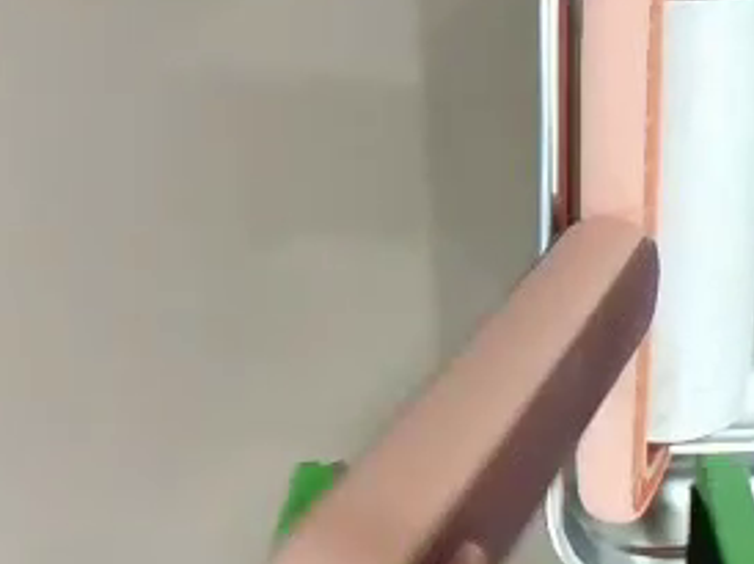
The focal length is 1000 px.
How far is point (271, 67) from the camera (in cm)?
23.8
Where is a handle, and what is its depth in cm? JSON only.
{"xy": [455, 504], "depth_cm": 11.8}
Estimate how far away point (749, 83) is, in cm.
19.8
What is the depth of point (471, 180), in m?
0.248
